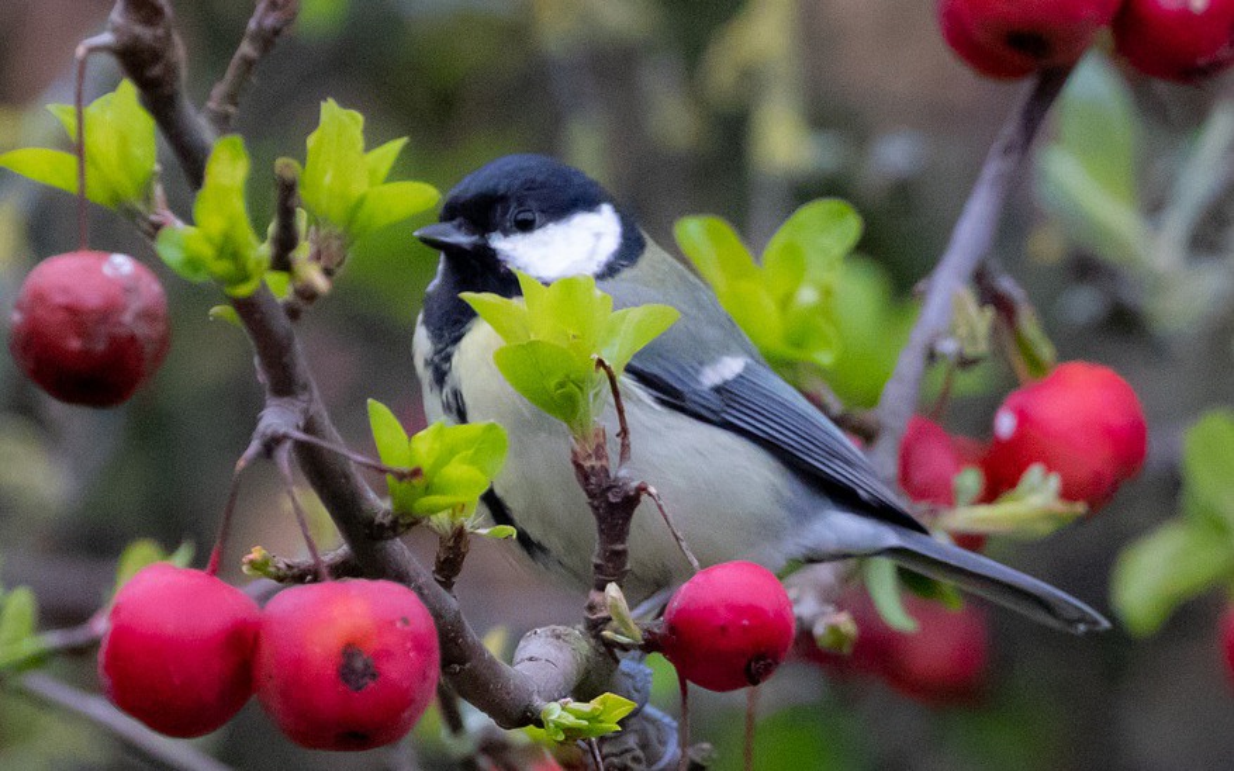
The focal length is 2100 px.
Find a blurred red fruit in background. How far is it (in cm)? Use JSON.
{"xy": [1070, 432], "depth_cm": 39.1}
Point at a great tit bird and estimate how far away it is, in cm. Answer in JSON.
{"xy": [674, 408], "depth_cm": 42.4}
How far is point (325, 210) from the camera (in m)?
0.304
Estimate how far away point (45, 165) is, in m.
0.308
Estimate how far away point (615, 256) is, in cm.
45.0
